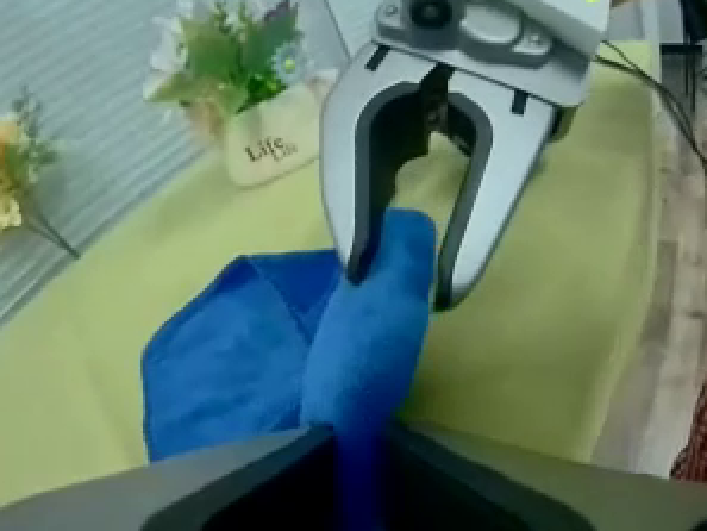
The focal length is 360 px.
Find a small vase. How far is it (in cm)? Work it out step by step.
Location: (267, 141)
Opposite edges: (259, 105), (291, 169)
Apparent size = sqrt((291 - 259)^2 + (169 - 105)^2) = 72 px
Actual size: about 7.2 cm
Depth = focal length * actual size / apparent size = 360 * 7.2 / 72 = 36.0 cm
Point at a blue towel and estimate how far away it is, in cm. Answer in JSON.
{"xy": [289, 344], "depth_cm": 17.6}
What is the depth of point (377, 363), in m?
0.124
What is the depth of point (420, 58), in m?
0.153
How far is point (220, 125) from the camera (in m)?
0.339
